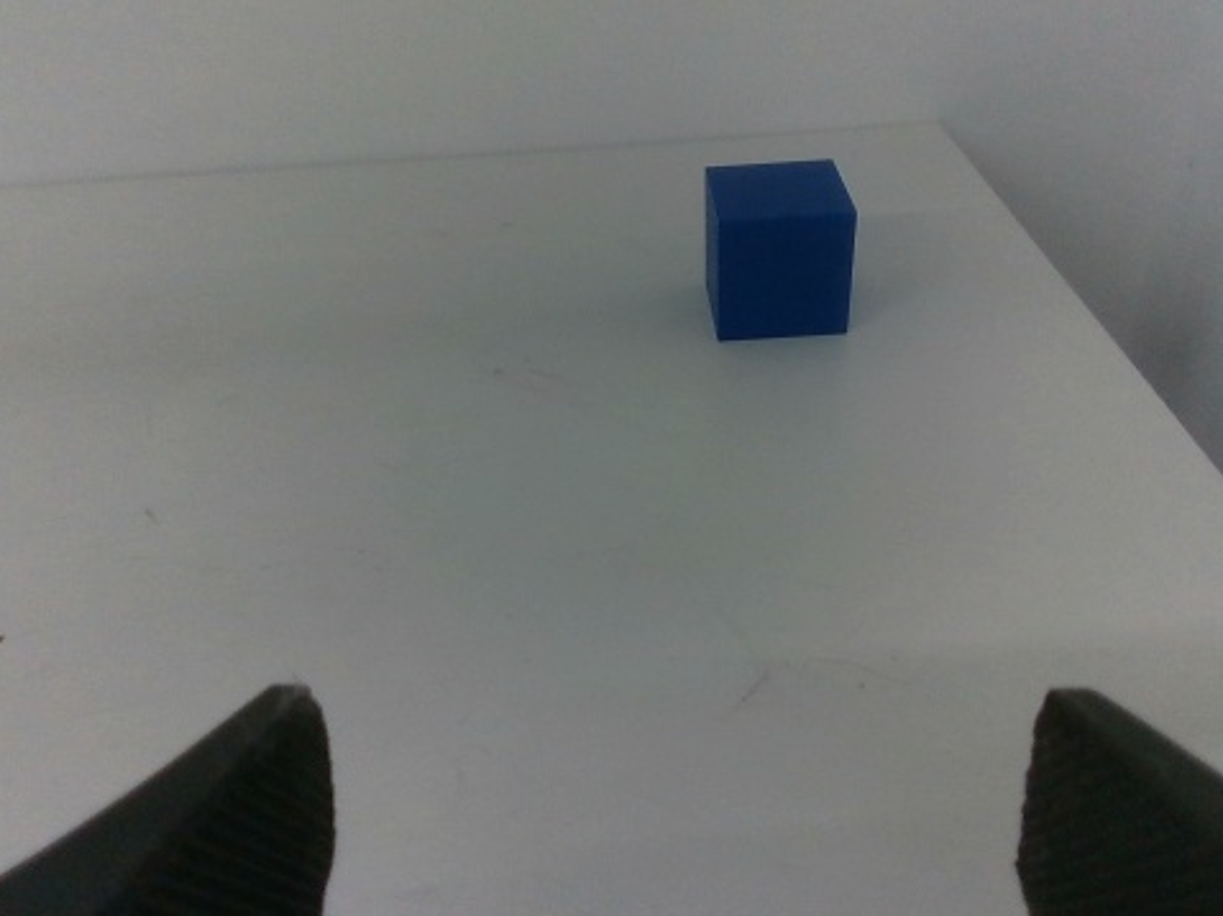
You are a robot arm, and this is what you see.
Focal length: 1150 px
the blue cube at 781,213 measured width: 5.4 centimeters
